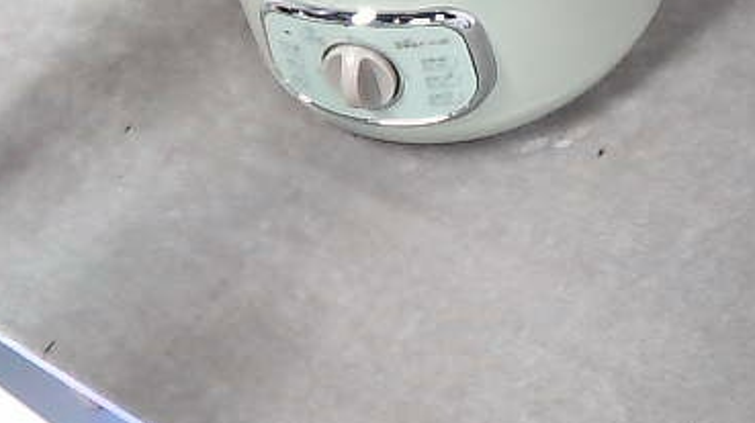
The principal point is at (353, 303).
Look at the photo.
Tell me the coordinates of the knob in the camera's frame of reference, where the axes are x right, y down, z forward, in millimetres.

(6, -108, 446)

